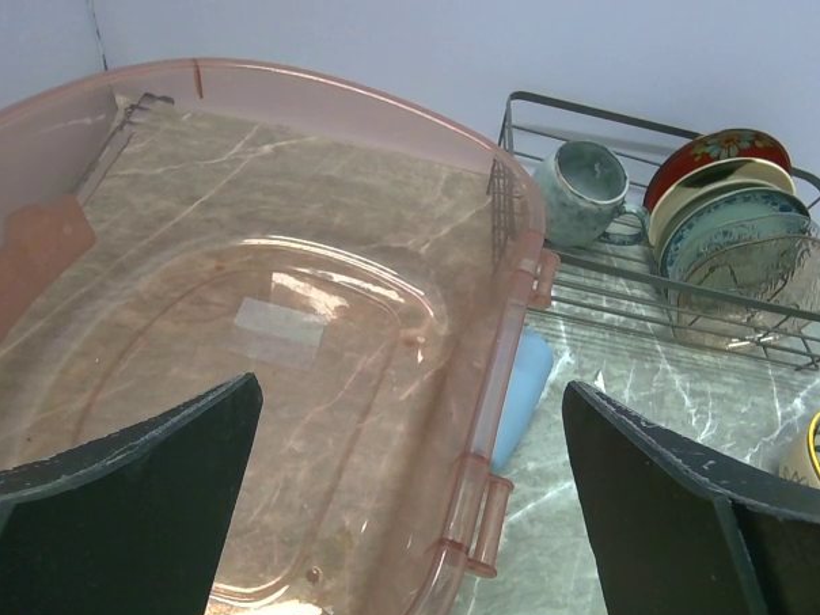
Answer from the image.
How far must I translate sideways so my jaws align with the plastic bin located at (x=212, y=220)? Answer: The side offset from the fingertips to the plastic bin located at (x=212, y=220) works out to 0.208 m to the left.
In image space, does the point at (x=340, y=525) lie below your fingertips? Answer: Yes.
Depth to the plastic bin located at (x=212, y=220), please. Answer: The plastic bin located at (x=212, y=220) sits 0.511 m from the camera.
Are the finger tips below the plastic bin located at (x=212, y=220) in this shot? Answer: Yes.
